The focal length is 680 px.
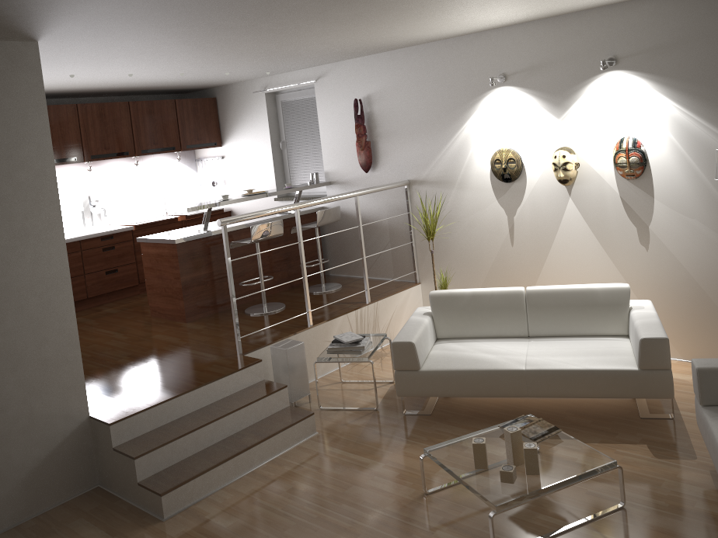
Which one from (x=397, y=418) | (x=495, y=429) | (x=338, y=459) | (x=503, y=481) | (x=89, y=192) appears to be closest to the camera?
(x=503, y=481)

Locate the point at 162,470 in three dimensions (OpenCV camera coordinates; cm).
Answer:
(-118, 119, 430)

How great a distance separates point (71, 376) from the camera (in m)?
4.35

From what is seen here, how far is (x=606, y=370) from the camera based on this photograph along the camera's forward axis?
14.5 feet

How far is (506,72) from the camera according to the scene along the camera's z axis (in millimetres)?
5775

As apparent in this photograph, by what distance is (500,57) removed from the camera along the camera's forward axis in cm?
578

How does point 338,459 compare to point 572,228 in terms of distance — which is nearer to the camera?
point 338,459

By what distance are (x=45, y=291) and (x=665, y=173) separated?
4.41 metres

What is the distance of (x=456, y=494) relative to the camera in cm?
395

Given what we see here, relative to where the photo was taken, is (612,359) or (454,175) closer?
(612,359)

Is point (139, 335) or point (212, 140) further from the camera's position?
point (212, 140)

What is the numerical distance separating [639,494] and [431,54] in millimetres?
4111

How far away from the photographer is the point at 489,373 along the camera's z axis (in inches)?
183

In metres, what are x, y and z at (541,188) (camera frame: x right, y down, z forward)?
(1.58, -0.69, 5.82)

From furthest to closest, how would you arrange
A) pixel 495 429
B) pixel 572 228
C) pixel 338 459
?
pixel 572 228, pixel 338 459, pixel 495 429

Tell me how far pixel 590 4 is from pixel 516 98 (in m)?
1.07

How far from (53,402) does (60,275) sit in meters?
0.76

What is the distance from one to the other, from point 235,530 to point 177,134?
544 cm

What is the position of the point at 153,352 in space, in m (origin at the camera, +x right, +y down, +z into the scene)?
(-1.66, 0.66, 5.64)

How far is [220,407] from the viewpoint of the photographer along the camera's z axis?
4.76m

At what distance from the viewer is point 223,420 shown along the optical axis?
4.62 m

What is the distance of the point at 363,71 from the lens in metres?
6.83

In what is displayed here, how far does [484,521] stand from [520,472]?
0.32 metres
